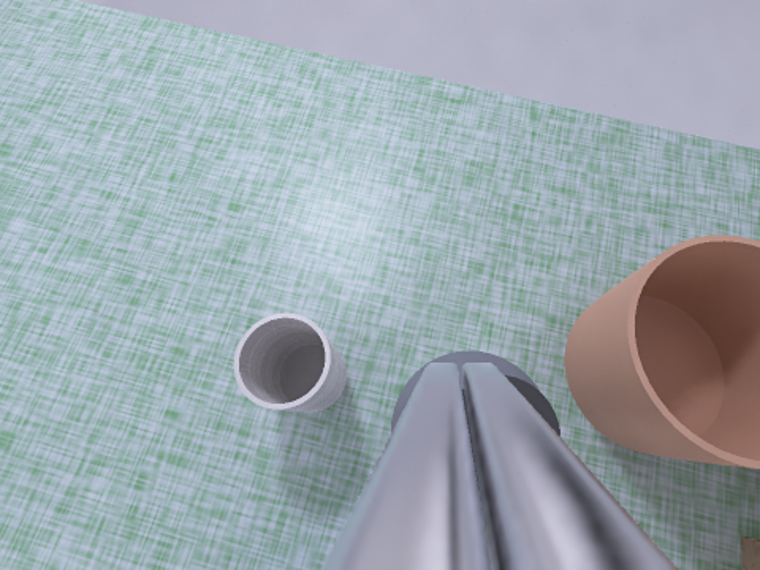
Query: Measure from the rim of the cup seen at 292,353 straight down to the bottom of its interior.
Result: ~0.073 meters
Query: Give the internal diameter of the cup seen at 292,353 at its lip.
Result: ~0.044 meters
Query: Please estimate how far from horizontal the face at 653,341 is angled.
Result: ~0°
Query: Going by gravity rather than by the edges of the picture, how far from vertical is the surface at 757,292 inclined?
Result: ~0°
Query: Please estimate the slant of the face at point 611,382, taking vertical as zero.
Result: ~0°
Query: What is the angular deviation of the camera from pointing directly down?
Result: ~18°
